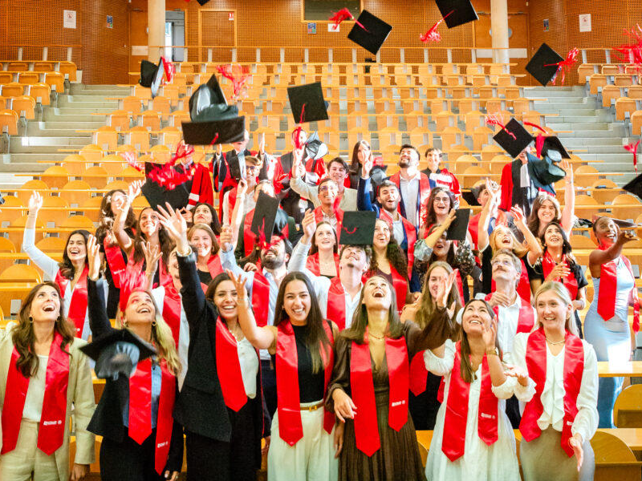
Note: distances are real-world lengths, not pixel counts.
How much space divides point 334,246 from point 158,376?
121 cm

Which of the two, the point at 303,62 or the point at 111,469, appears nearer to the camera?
the point at 111,469

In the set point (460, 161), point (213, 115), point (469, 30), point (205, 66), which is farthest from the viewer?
point (469, 30)

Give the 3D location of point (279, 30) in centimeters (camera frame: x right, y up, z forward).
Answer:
(-85, 429, 1314)

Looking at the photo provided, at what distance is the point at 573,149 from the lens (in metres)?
8.29

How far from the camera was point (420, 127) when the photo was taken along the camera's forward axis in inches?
336

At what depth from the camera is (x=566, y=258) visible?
10.6 feet

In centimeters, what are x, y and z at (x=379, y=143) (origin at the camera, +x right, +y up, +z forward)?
(72, 121, 807)

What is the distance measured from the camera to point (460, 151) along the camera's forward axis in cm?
772

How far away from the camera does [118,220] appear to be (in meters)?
3.51

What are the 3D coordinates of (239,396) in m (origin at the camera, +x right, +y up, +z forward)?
(-0.30, -0.58, 2.37)

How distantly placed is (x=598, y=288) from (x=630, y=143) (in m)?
5.76

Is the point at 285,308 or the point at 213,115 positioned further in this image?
the point at 213,115

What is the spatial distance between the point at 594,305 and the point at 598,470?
1.17 m

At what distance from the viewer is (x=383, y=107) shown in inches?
362

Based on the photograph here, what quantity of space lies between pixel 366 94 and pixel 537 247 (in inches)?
269

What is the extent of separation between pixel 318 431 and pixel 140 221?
1605mm

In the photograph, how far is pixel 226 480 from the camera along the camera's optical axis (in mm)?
2318

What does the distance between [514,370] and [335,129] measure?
6.45m

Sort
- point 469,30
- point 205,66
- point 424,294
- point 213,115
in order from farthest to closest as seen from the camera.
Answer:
point 469,30
point 205,66
point 213,115
point 424,294

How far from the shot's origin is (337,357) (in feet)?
7.86

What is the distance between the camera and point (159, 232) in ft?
10.9

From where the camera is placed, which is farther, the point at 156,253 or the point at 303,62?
the point at 303,62
